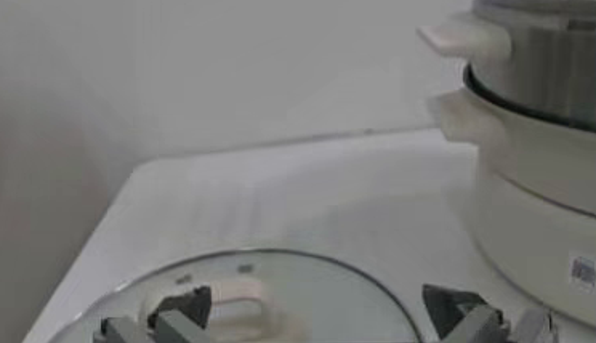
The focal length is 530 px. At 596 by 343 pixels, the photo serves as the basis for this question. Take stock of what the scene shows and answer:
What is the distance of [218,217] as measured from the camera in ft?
1.865

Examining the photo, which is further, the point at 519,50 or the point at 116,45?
the point at 116,45

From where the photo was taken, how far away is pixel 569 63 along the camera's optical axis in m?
0.298

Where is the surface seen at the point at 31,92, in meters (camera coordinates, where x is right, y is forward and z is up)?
(-0.359, 0.700, 0.106)

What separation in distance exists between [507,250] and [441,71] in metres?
0.363

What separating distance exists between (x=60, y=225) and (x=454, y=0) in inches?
25.01

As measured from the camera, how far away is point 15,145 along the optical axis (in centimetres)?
73.0

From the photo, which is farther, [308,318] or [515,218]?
[308,318]

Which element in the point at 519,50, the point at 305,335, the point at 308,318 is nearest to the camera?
the point at 519,50

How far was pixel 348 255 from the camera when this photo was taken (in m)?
0.475

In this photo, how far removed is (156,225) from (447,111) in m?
0.334

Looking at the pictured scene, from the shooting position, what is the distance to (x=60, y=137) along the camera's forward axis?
72.7cm

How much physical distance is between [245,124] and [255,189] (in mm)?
137

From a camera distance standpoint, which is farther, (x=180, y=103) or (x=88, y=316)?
(x=180, y=103)

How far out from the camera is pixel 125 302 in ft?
1.447

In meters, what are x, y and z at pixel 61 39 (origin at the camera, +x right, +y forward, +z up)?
(-0.305, 0.673, 0.170)

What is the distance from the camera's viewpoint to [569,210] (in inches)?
12.86

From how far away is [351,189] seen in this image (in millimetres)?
591

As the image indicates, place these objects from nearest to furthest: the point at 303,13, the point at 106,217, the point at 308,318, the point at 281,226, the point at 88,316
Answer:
the point at 308,318 → the point at 88,316 → the point at 281,226 → the point at 106,217 → the point at 303,13

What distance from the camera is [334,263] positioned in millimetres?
453

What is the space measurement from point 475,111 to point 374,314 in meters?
0.164

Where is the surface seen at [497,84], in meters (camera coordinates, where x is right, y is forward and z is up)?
(0.133, 0.355, 0.058)
